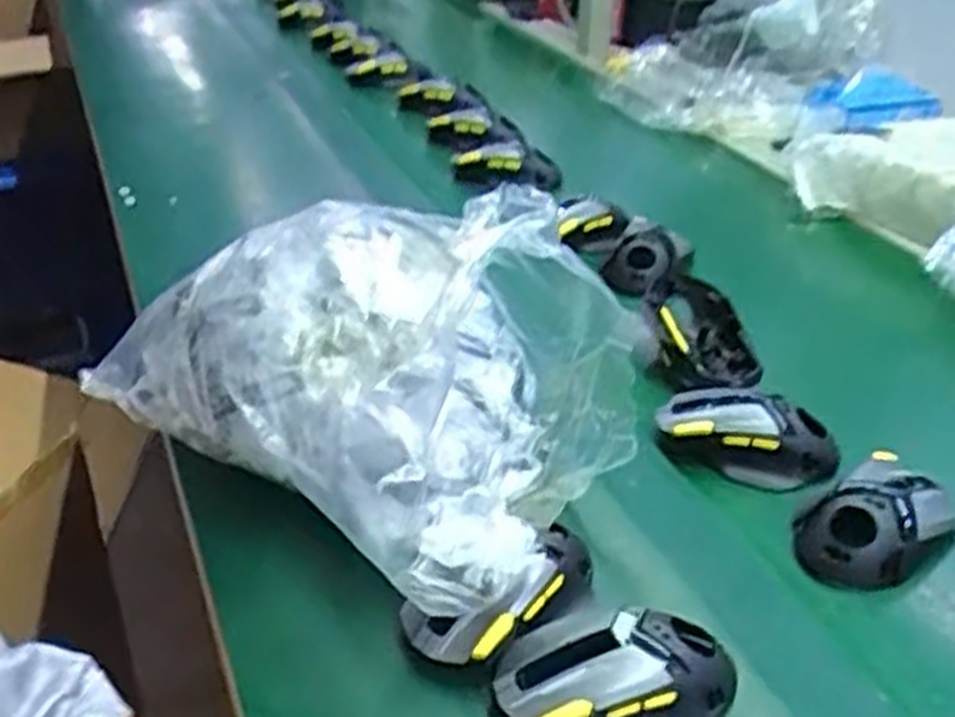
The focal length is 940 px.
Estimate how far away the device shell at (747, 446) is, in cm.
63.2
